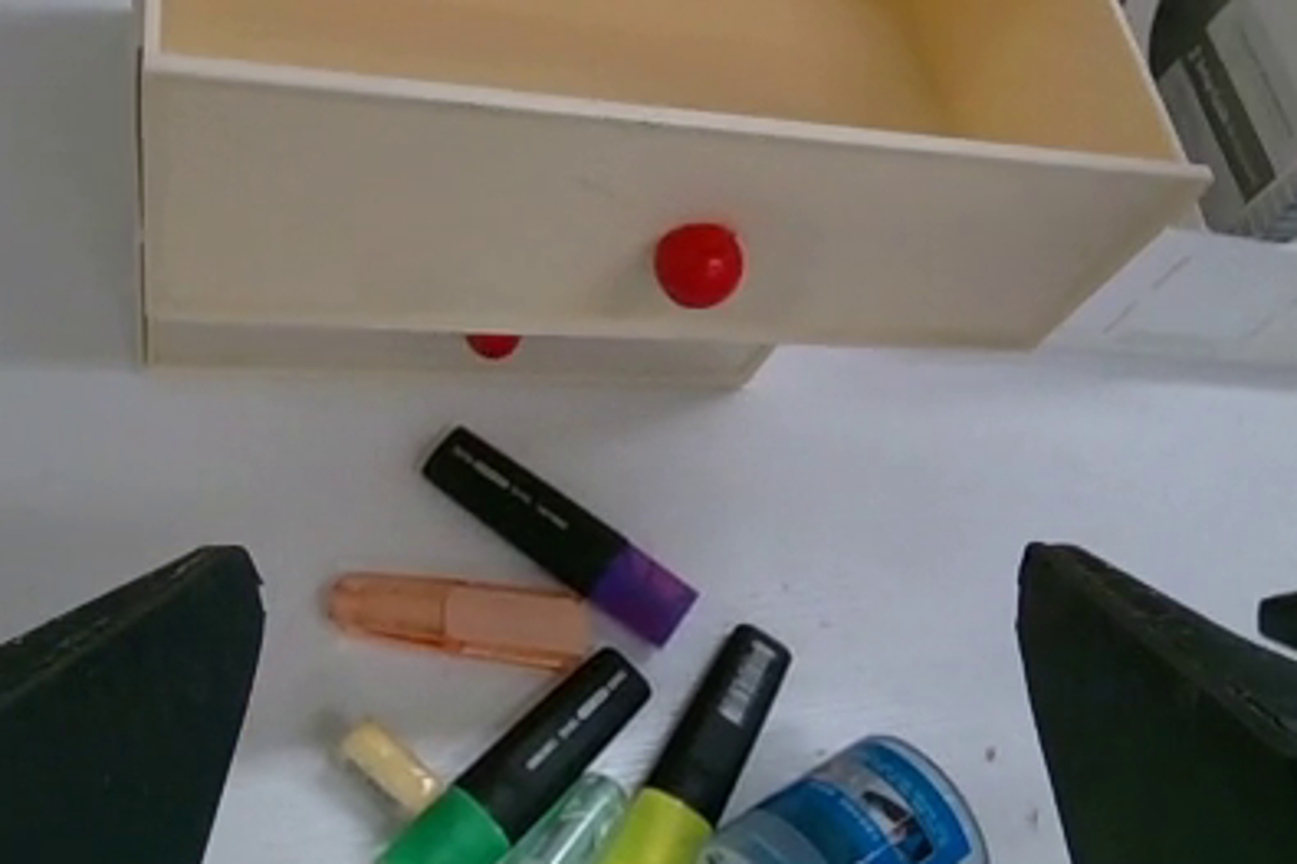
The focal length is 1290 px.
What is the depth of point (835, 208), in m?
0.273
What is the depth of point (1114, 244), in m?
0.296
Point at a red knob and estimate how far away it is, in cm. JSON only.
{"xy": [704, 251], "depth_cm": 27.0}
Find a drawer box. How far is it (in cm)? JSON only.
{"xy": [467, 50], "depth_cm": 32.2}
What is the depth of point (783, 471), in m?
0.507
